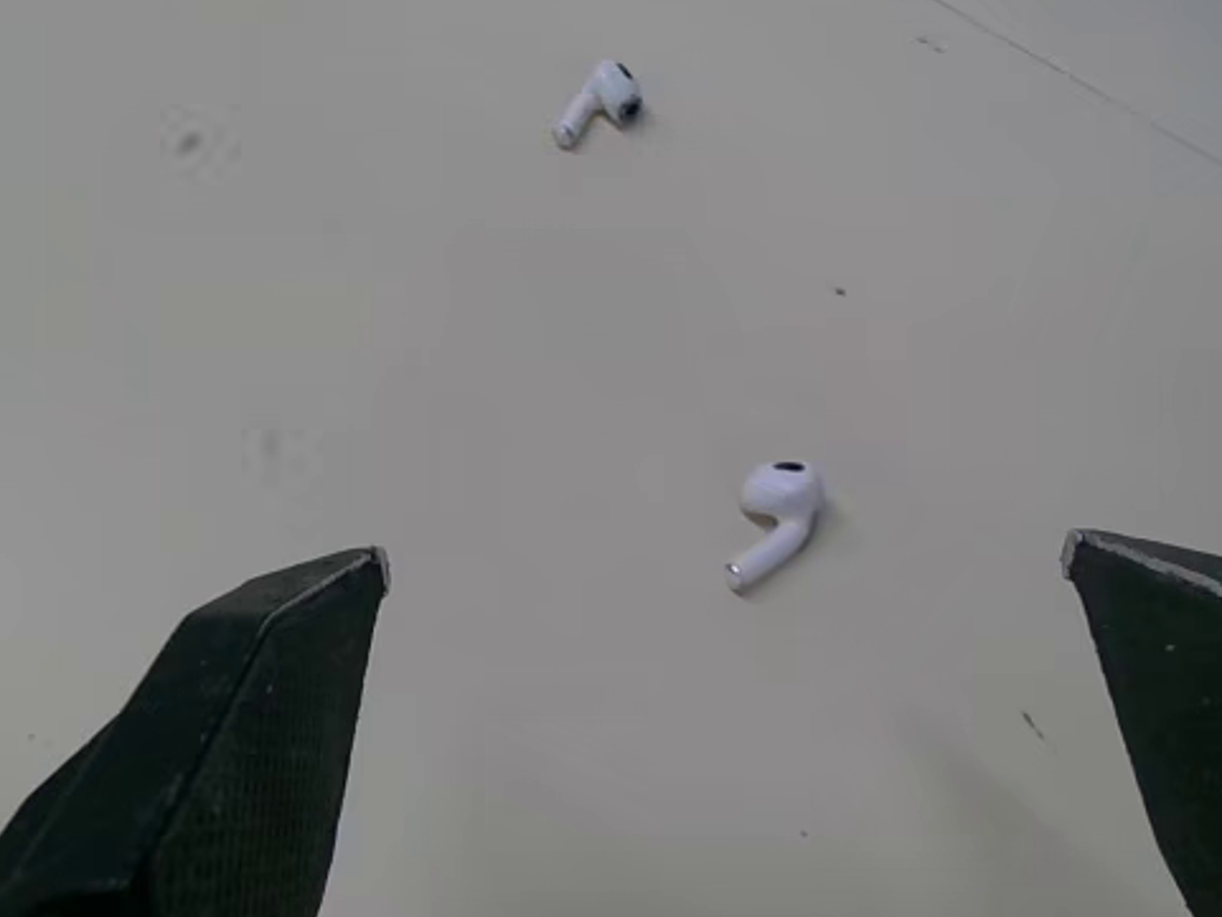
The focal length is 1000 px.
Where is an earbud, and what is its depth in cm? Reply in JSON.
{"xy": [786, 488], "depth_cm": 20.8}
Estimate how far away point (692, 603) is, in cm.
20.1
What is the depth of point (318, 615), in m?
0.084
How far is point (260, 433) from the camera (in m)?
0.219
